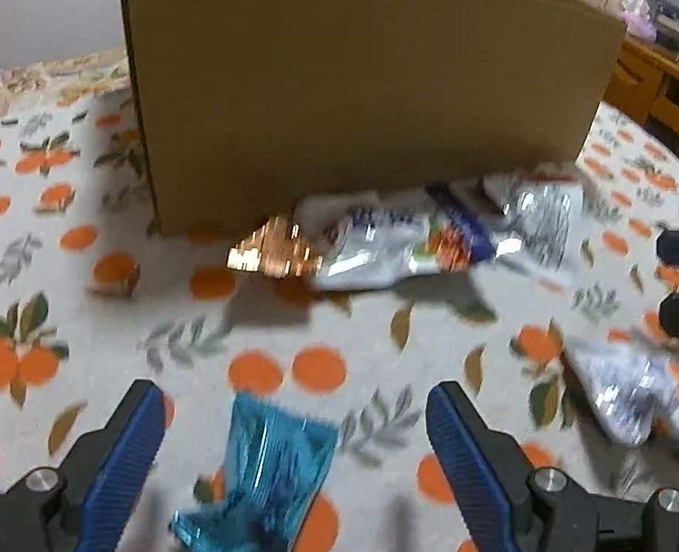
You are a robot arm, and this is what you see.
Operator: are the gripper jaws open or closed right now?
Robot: open
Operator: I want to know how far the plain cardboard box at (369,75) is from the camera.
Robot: 18.8 centimetres
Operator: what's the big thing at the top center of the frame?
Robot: a brown cardboard box
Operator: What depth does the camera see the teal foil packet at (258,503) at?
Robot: 11.5 centimetres
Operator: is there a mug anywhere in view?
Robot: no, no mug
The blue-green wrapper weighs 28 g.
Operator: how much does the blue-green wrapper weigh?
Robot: The blue-green wrapper weighs 28 g.
